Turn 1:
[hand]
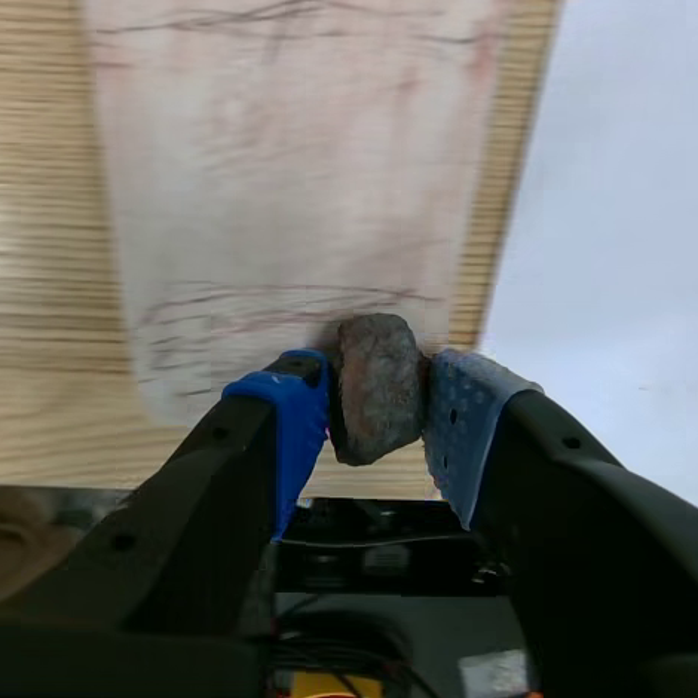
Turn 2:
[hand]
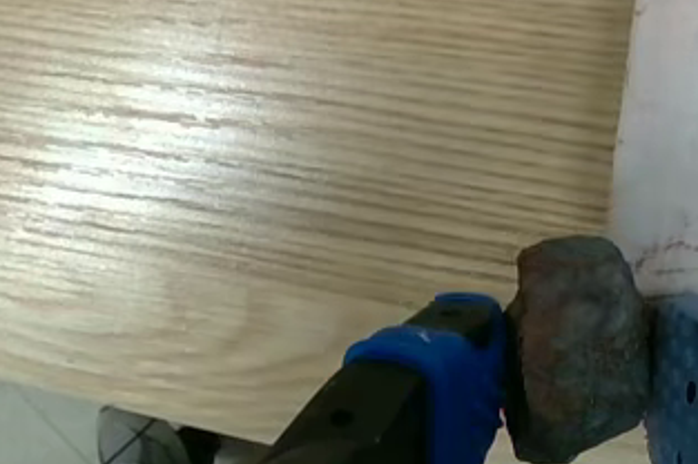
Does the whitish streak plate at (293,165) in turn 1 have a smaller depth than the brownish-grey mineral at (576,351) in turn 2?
Yep.
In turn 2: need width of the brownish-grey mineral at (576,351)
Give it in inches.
0.9 inches.
